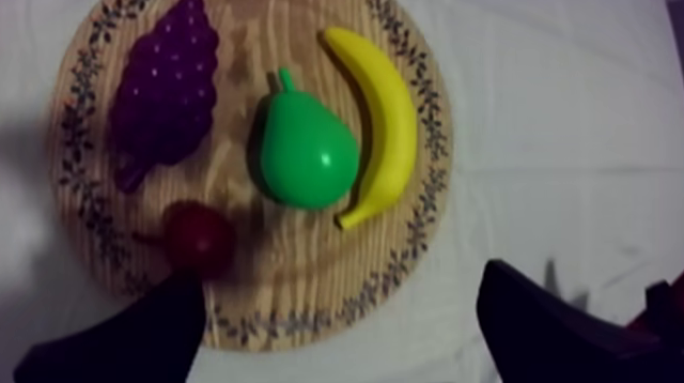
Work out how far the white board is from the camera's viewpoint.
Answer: no white board in view
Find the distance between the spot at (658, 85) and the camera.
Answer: 0.640 meters
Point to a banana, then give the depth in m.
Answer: (381, 116), 0.314 meters
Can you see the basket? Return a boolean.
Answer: false
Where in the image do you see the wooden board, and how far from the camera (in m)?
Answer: (248, 31), 0.300 meters
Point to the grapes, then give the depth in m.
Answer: (161, 88), 0.226 meters
